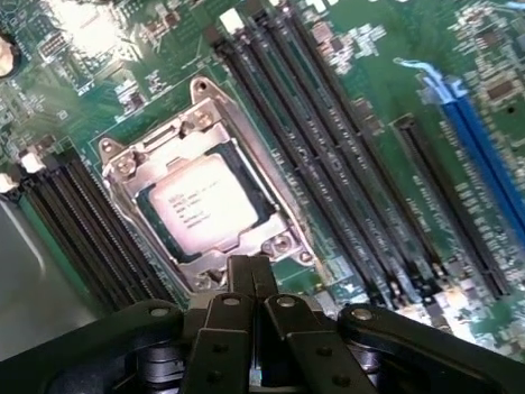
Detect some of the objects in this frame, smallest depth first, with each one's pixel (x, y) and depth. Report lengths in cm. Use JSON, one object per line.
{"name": "black RAM slot", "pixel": [418, 149], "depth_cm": 18.6}
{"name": "black RAM slot", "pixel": [342, 109], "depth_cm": 19.2}
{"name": "black RAM slot", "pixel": [266, 65], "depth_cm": 19.3}
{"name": "black RAM slot", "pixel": [301, 170], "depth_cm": 20.1}
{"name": "silver computer processor", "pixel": [202, 188], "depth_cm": 20.8}
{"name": "black RAM slot", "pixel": [92, 235], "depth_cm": 23.2}

